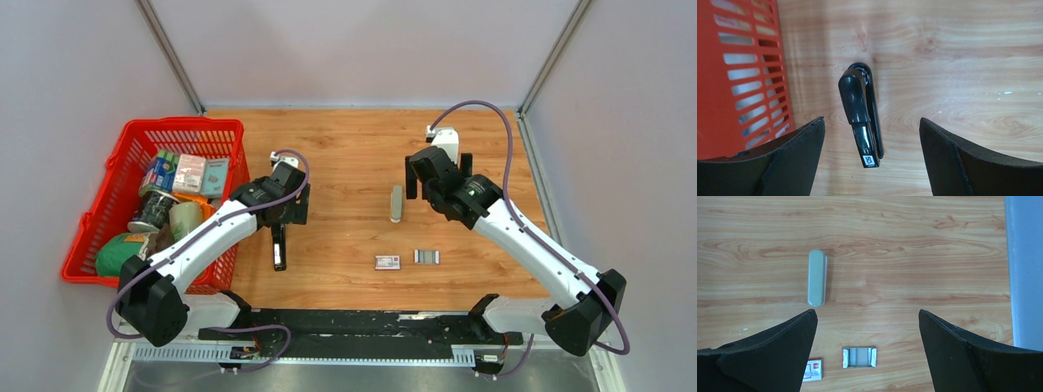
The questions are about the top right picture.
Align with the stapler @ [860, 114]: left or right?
left
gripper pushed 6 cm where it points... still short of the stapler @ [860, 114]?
no
